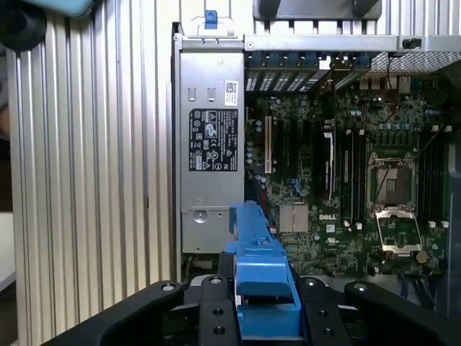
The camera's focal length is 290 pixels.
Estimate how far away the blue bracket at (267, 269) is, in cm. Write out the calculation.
Actual size ≈ 2.1 cm
Opposite edges: (236, 275), (288, 266)
Size in the image = √((288 - 236)² + (275 - 266)²) = 53 px
Depth = focal length · actual size / size in the image = 290 · 2.1 / 53 = 11.5 cm
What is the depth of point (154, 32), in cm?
46.1
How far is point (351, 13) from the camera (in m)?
0.456
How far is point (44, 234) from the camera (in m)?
0.472
